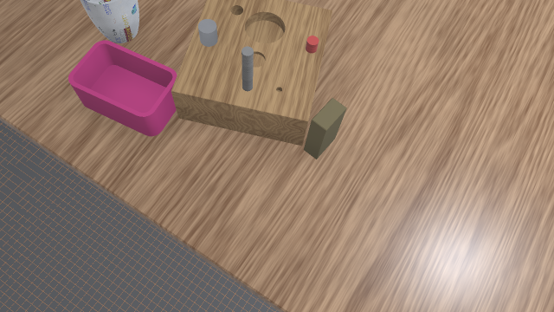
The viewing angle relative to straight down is 25°.
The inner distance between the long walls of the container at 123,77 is 7 cm.
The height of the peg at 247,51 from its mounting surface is 7 cm.
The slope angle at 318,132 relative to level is 90°.
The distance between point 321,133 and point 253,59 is 11 cm.
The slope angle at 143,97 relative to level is 0°.
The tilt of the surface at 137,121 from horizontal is 90°.
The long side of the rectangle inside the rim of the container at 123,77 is 11 cm.
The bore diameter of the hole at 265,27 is 5 cm.
